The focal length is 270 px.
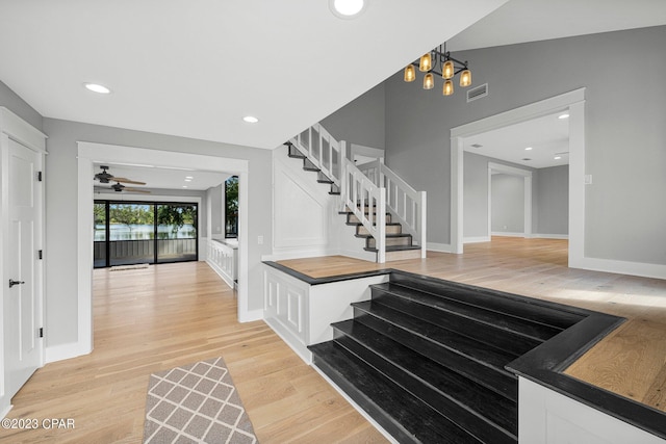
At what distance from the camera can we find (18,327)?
225 centimetres

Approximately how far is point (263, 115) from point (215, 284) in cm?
452

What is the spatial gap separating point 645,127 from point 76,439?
6.00 meters

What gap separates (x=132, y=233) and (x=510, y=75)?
36.3 feet

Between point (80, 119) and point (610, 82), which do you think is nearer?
point (80, 119)

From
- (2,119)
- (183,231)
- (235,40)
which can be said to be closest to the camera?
(235,40)

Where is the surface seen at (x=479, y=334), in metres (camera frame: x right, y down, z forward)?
(1.09, 0.84, 2.02)

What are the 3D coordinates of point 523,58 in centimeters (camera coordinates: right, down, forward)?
(302, -258, 429)

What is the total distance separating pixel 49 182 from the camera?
2.74 m

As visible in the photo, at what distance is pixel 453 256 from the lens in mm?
4730

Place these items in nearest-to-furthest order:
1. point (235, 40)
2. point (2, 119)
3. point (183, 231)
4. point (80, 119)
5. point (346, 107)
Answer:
point (235, 40), point (2, 119), point (80, 119), point (346, 107), point (183, 231)

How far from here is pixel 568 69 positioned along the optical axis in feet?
12.3

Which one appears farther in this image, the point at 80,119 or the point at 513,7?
the point at 513,7

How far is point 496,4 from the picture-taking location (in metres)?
1.23

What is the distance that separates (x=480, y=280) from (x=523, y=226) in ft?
29.3

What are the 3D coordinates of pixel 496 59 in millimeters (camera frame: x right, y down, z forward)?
(2810, -2783, 4656)

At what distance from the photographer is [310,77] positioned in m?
1.97

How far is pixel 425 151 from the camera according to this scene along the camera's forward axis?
600 cm

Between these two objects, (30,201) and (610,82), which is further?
(610,82)

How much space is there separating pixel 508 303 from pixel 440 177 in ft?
12.9

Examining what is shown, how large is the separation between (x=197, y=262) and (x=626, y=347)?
9.85m

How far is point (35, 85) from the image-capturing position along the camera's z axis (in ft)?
6.90

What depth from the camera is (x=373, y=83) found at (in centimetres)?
205
